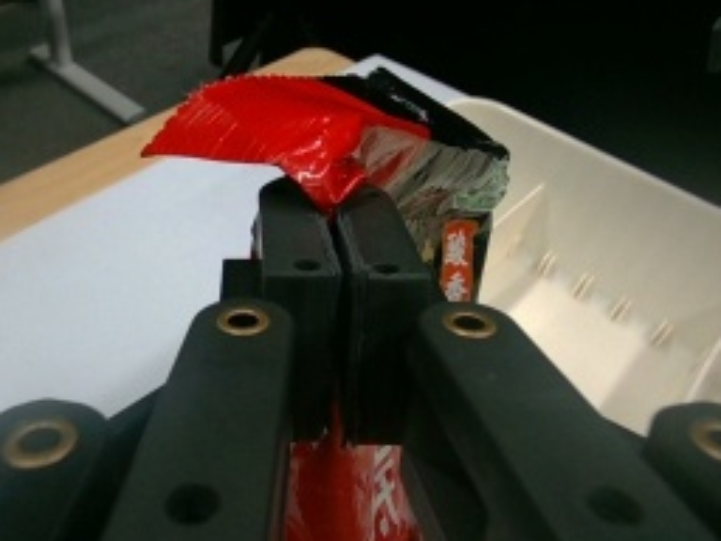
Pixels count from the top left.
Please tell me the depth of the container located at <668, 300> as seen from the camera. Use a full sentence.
The photo places the container located at <668, 300> at a depth of 37.7 cm.
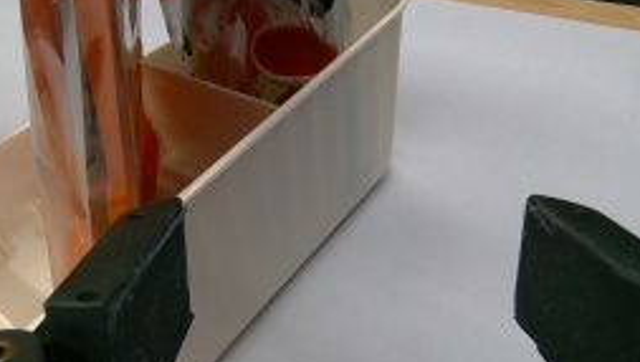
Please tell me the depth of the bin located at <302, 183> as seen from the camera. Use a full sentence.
The photo places the bin located at <302, 183> at a depth of 20.2 cm.
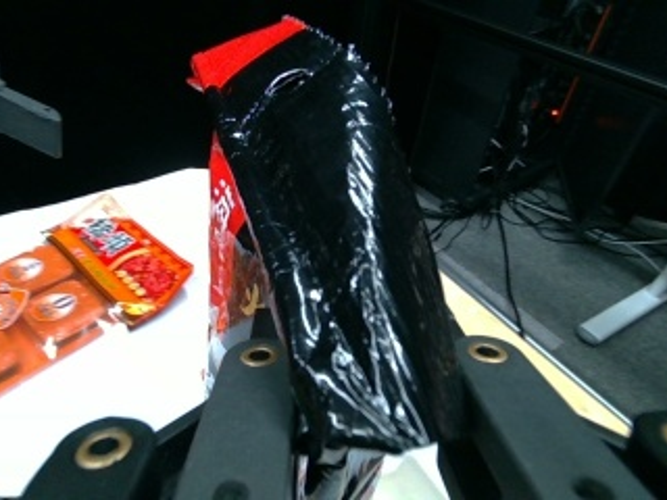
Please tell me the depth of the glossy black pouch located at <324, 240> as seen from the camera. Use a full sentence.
The photo places the glossy black pouch located at <324, 240> at a depth of 7.1 cm.
